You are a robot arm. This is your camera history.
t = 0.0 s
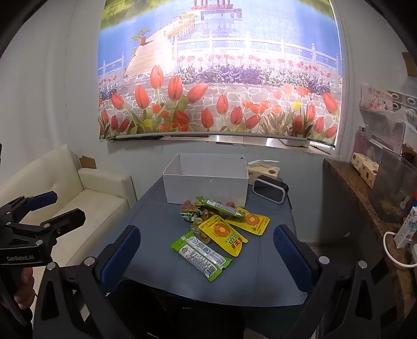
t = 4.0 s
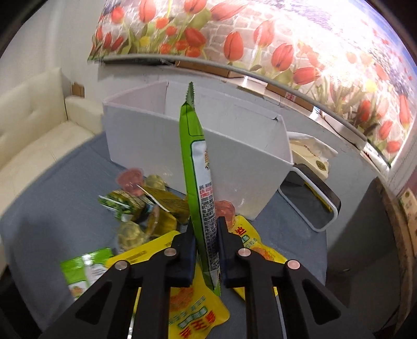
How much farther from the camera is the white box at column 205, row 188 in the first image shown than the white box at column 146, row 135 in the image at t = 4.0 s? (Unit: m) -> 0.329
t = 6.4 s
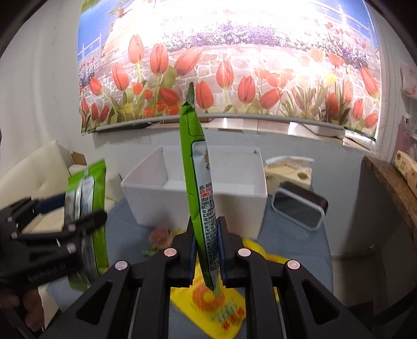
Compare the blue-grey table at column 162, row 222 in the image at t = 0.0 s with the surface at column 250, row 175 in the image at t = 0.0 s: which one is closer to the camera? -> blue-grey table at column 162, row 222 in the image at t = 0.0 s
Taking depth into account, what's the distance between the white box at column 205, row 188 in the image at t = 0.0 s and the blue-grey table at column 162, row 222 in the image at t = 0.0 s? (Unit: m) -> 0.183
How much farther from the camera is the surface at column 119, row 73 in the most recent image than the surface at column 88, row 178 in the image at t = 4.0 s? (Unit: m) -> 0.257
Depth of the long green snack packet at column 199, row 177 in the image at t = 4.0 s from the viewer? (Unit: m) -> 0.090
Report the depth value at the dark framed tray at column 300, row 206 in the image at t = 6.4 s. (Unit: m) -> 0.307
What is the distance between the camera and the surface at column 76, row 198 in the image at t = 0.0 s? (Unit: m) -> 1.004
